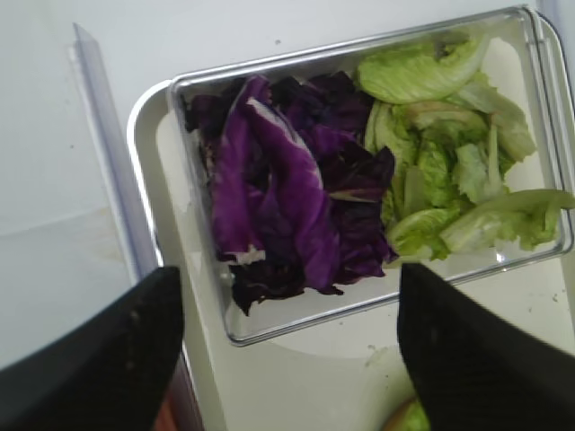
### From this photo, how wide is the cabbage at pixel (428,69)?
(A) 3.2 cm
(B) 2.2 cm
(A) 3.2 cm

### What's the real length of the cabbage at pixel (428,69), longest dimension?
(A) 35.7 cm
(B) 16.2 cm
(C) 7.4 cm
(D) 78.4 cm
(C) 7.4 cm

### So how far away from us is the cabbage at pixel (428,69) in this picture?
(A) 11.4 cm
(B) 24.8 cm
(B) 24.8 cm

